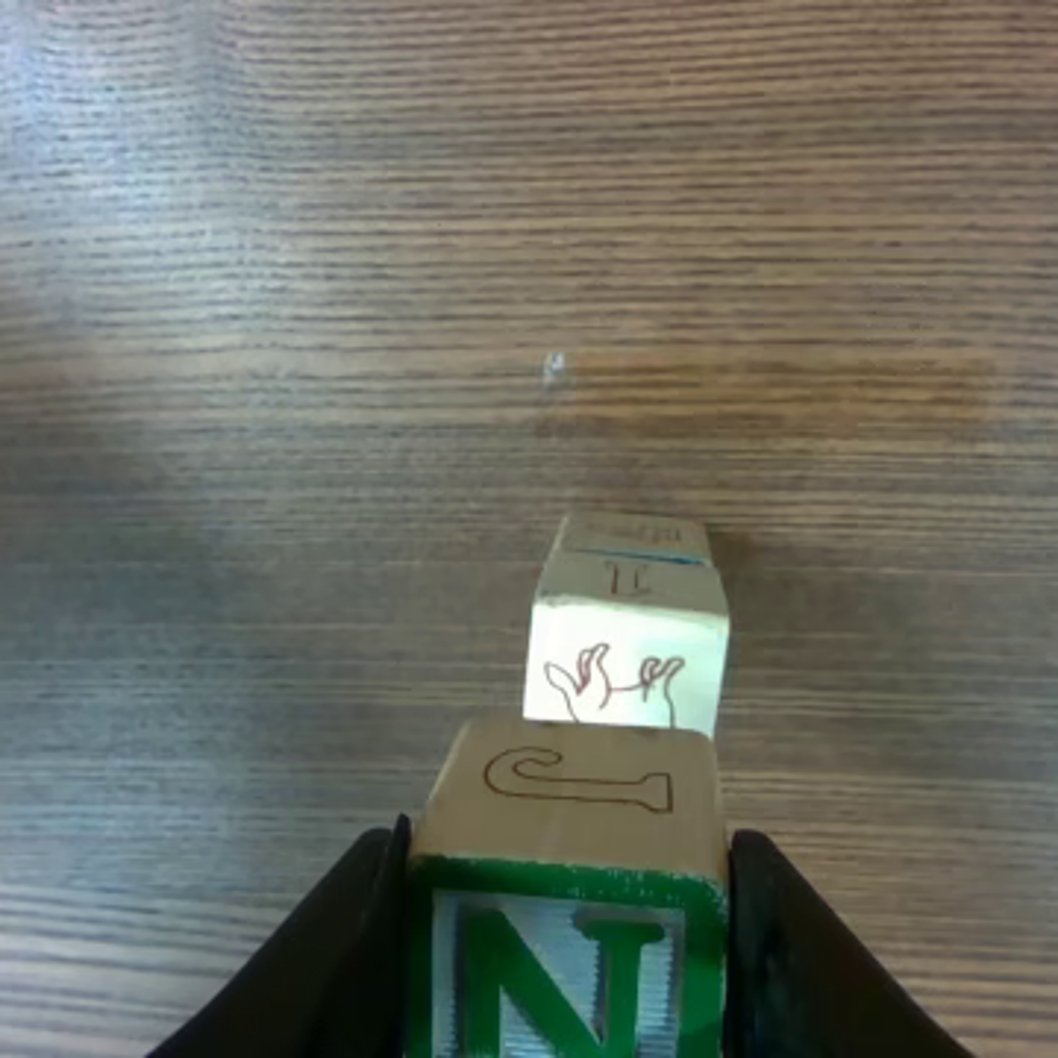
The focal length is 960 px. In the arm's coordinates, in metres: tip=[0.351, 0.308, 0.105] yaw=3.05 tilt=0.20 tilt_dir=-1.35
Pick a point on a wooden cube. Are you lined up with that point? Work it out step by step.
Wooden cube: at (565, 883)
Where the gripper would land: (565, 876)
Offset right in the picture ~ 0.001 m
Offset up in the picture ~ 0.005 m
Picture right, in the arm's axes = (cos(yaw), sin(yaw)) = (cos(3.05), sin(3.05)) = (-0.996, 0.091)
Picture up, in the arm's axes = (-sin(yaw), cos(yaw)) = (-0.091, -0.996)
Move = offset right * picture right + offset up * picture up = 0.001 * (-0.996, 0.091) + 0.005 * (-0.091, -0.996) = (-0.001, -0.005) m
New position = tip + move = (0.351, 0.308) + (-0.001, -0.005) = (0.350, 0.303) m
Length of the move = sqrt((-0.001)**2 + (-0.005)**2) = 0.005 m
Lined up (within 0.02 m)? 0.005 < 0.02, so yes
